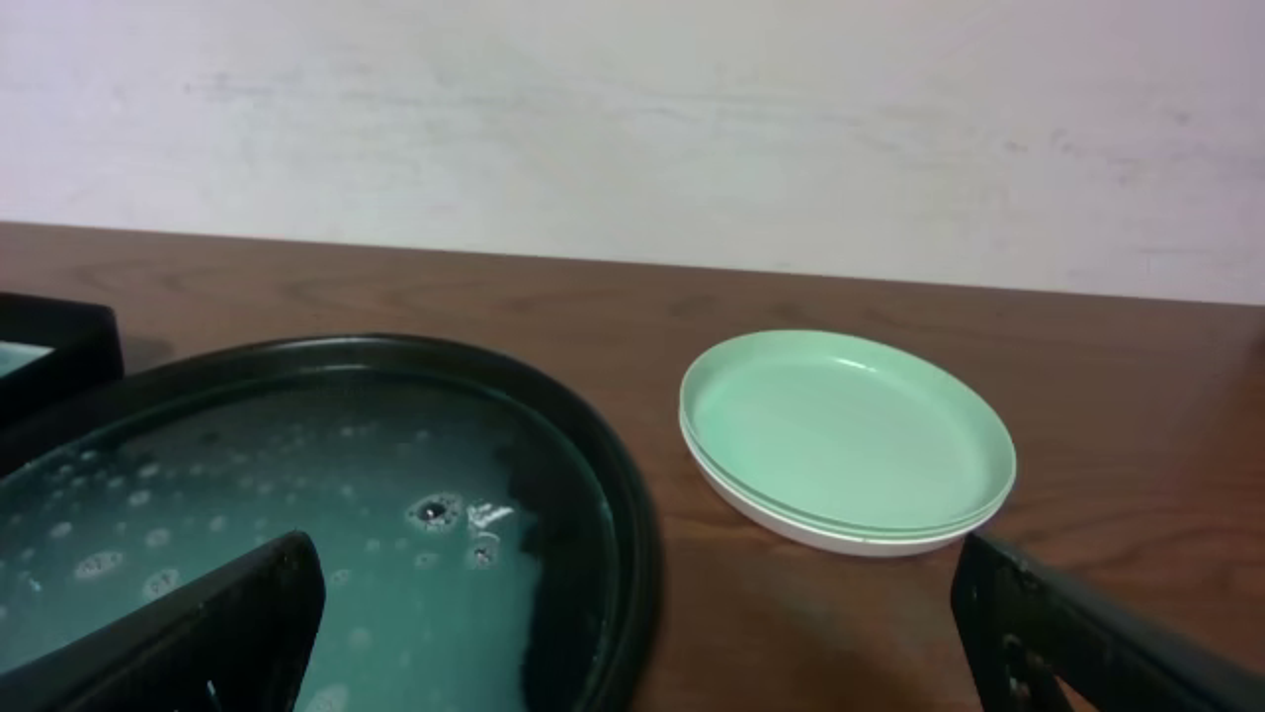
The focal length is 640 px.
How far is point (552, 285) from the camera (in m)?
0.57
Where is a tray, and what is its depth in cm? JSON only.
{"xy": [619, 497], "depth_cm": 32.4}
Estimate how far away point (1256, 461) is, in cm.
39.0
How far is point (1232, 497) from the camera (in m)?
0.36
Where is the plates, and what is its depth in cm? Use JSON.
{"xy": [846, 436], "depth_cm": 38.3}
